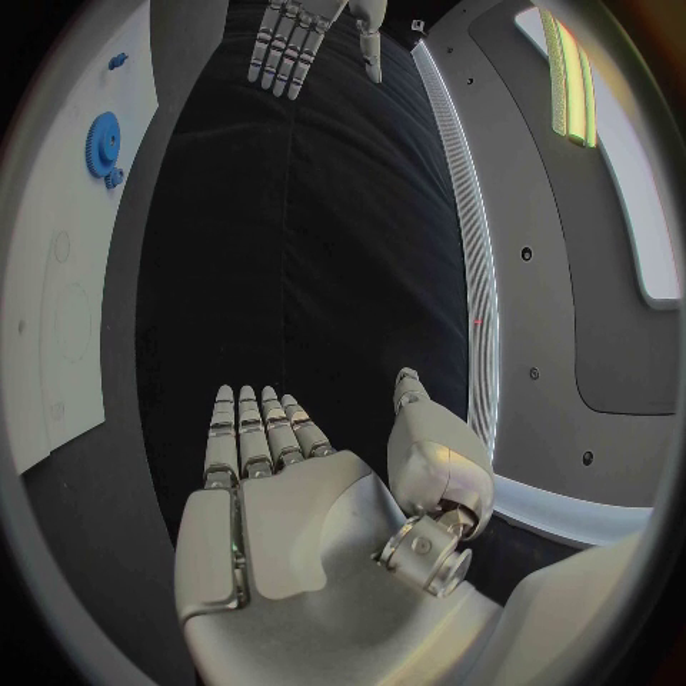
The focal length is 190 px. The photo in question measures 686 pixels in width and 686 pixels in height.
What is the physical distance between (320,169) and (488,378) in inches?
53.78

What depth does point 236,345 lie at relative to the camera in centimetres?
52.8

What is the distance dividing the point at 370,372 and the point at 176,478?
2.453ft

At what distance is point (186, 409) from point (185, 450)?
0.102m

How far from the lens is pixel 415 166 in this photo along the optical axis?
0.994 meters

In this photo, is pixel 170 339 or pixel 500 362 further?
pixel 500 362

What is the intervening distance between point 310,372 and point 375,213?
63.1 centimetres

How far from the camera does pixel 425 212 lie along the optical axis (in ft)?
3.281

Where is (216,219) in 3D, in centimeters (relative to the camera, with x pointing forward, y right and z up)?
(49.0, -37.8, 30.9)

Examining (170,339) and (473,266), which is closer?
(170,339)

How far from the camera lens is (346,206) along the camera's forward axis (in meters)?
0.728

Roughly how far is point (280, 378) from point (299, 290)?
0.775ft

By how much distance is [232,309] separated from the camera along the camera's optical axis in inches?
20.55

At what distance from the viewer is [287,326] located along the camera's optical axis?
1.996 feet

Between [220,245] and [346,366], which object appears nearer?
[220,245]

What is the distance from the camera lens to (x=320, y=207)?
0.669 m

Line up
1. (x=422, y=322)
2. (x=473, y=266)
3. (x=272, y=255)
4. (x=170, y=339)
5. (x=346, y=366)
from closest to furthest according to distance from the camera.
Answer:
(x=170, y=339) → (x=272, y=255) → (x=346, y=366) → (x=422, y=322) → (x=473, y=266)

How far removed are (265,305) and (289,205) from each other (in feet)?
0.998

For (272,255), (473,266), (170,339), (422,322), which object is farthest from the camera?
(473,266)

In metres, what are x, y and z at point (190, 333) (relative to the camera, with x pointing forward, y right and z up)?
(0.460, -0.418, 0.020)

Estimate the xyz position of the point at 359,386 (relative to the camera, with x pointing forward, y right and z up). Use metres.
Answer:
(0.738, 0.085, -0.136)

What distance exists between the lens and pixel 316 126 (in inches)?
26.07

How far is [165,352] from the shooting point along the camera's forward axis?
1.375 ft
